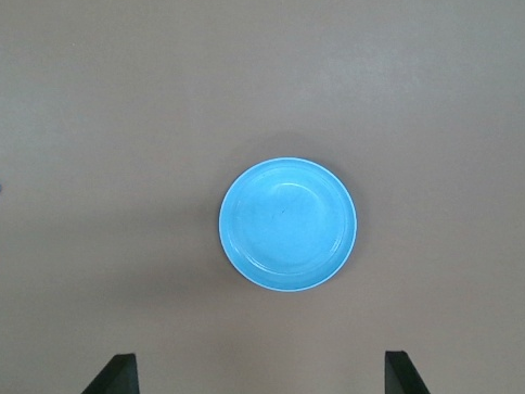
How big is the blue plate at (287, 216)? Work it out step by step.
True size ~ 19.7 cm
Edges: (239, 176), (335, 272)
Size in the image = sqrt((335 - 239)**2 + (272 - 176)**2) = 136 px
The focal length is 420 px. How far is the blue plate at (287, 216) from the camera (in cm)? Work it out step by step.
Depth = focal length * true size / size in the image = 420 * 19.7 / 136 = 60.8 cm
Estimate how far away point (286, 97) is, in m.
0.595
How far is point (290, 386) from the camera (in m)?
0.673
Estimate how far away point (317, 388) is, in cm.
67.3
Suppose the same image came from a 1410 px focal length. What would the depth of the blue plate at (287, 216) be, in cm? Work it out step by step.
Depth = focal length * true size / size in the image = 1410 * 19.7 / 136 = 204.2 cm
